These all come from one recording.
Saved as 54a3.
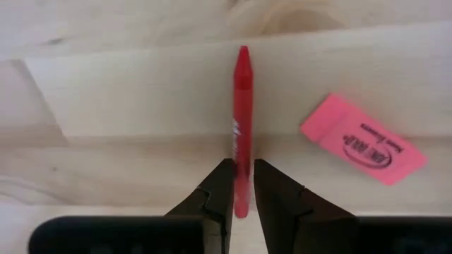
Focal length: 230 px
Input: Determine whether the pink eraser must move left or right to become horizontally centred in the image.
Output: left
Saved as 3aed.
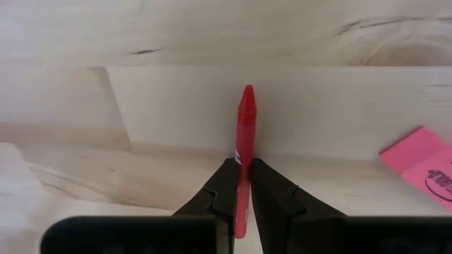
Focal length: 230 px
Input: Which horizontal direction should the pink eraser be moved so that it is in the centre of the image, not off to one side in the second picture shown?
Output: left
